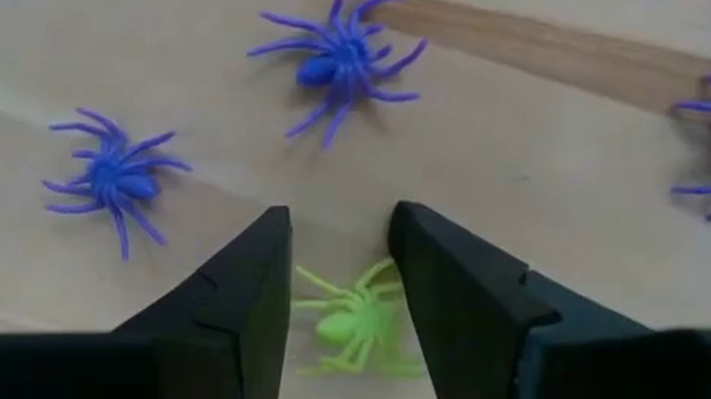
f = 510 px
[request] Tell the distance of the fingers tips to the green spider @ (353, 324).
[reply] 24 mm
